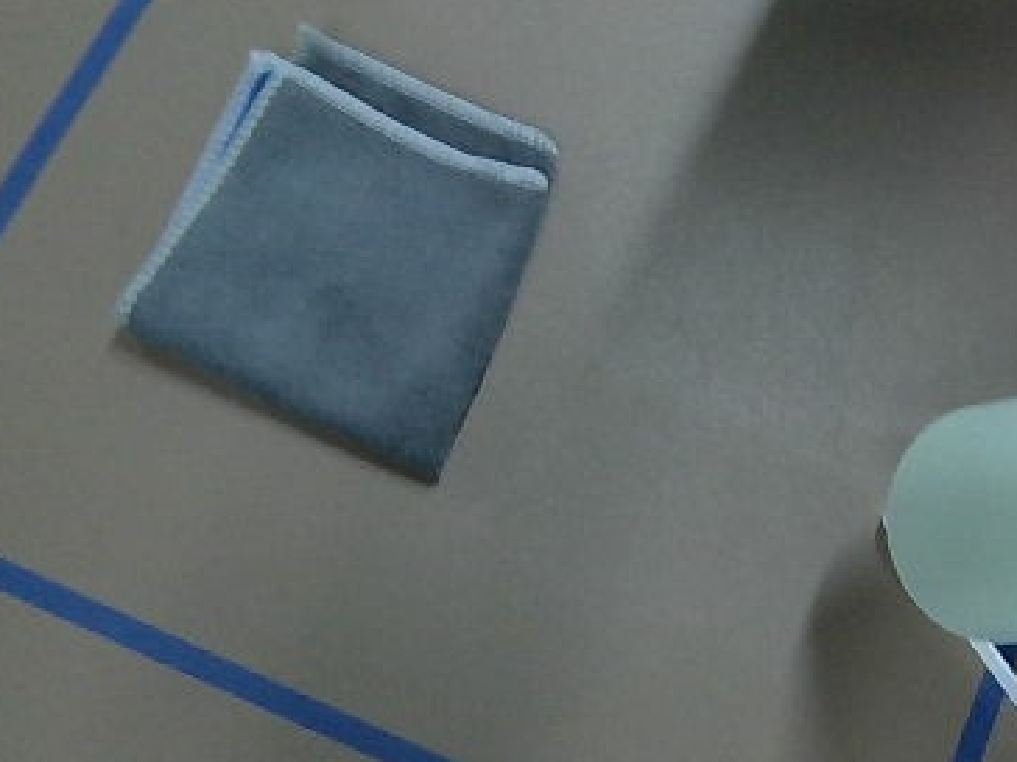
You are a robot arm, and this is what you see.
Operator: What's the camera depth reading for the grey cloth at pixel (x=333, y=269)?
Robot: ~46.5 centimetres
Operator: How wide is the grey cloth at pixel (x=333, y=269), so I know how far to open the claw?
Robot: ~12.4 centimetres
